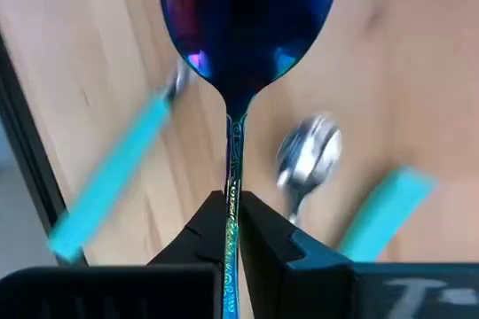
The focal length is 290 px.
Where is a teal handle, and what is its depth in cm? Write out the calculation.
Location: (81, 221)
Opposite edges: (98, 167), (124, 186)
Apparent size = √((124 − 98)² + (186 − 167)²) = 32 px
Physical size ≈ 1.7 cm
Depth = focal length × physical size ÷ apparent size = 290 × 1.7 ÷ 32 = 15.4 cm
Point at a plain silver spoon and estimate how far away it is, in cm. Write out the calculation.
Location: (310, 151)
Opposite edges: (279, 149), (325, 179)
Apparent size = √((325 − 279)² + (179 − 149)²) = 55 px
Physical size ≈ 2.7 cm
Depth = focal length × physical size ÷ apparent size = 290 × 2.7 ÷ 55 = 14.2 cm
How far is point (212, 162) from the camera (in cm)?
15.3
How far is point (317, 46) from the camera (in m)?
0.133
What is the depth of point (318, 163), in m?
0.140
